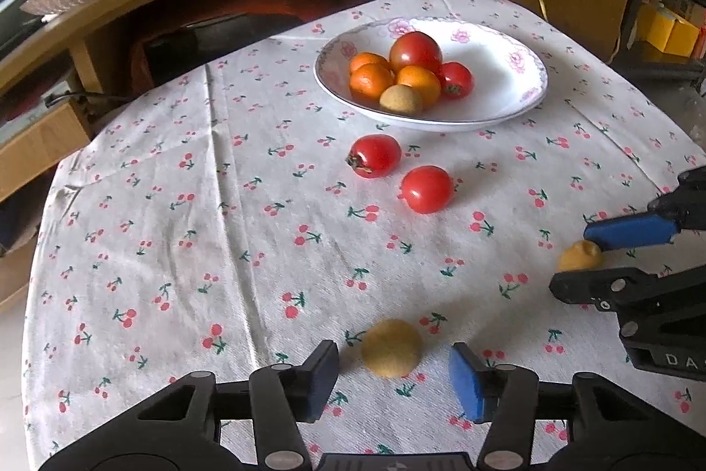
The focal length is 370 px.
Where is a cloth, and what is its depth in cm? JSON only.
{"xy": [213, 232], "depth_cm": 20.0}
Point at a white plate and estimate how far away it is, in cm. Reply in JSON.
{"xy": [511, 79], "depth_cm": 26.5}
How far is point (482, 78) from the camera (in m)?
0.275
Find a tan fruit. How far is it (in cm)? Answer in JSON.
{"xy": [401, 100], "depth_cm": 21.3}
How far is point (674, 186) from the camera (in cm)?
22.0
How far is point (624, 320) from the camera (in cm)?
12.2
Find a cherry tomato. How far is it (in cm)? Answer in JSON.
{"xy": [426, 187], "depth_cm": 19.3}
